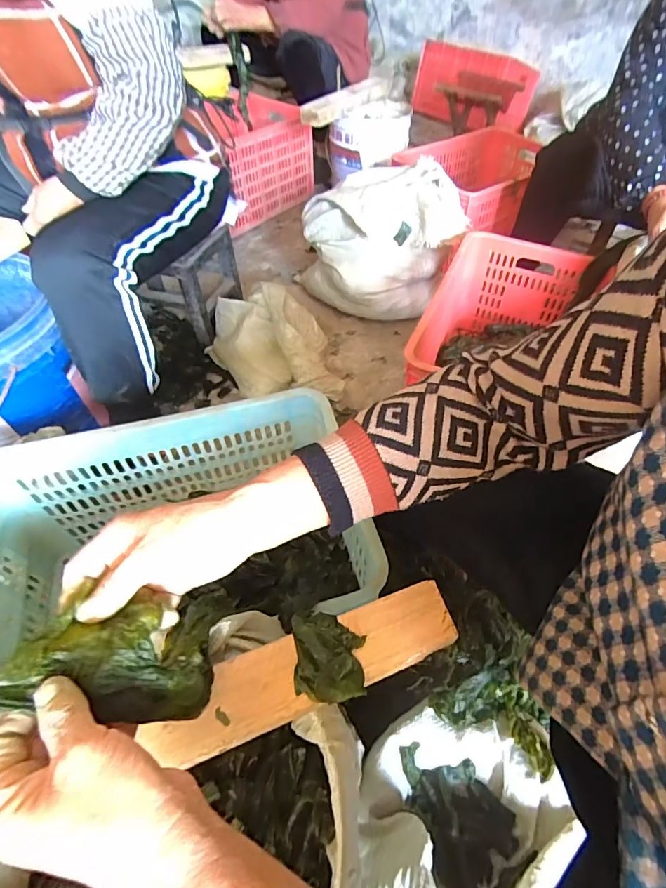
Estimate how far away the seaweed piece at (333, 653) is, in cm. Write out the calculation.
Endpoints: (326, 613), (326, 704)
True size ≈ 7.3 cm
Size in the image = 704 - 613 = 91 px
Focal length ≈ 450 px
Distance = focal length · true size / size in the image = 450 · 7.3 / 91 = 36.1 cm
